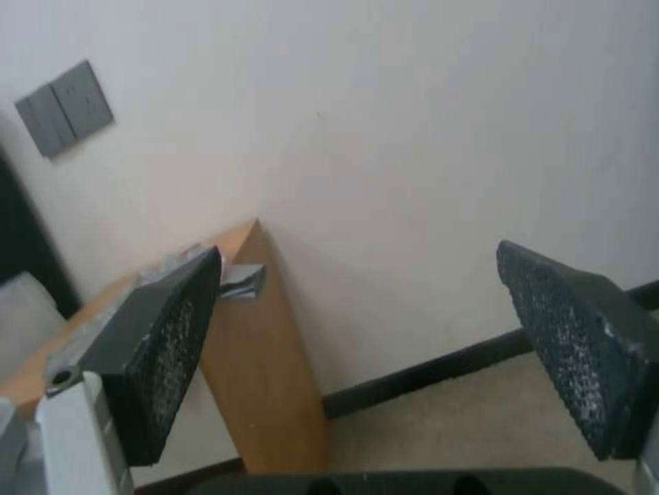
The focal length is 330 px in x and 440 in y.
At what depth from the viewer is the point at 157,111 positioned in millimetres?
655

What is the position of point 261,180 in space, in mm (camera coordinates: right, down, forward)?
(-141, -101, 685)

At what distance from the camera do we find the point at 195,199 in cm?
70.2

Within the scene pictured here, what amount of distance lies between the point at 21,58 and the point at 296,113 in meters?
0.535

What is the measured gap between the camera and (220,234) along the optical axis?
72.0 centimetres

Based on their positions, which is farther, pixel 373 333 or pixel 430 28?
pixel 373 333

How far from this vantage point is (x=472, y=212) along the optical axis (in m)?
0.690

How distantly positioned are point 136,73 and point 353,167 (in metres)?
0.442

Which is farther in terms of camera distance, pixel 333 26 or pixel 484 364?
pixel 484 364

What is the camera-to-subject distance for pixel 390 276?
73.9 centimetres

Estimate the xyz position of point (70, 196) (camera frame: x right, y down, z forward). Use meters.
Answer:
(-0.564, -0.080, 0.712)

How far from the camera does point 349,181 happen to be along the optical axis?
0.680 metres

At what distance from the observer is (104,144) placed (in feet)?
2.224

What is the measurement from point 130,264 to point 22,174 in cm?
25.4

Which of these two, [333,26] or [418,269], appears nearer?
[333,26]

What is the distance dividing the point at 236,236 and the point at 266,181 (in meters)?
0.106

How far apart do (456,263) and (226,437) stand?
1.721ft

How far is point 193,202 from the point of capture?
705 millimetres

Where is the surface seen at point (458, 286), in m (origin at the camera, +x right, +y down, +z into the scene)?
(0.285, 0.068, 0.740)

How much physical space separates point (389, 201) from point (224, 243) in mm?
338

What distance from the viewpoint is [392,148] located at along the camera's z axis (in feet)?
2.156
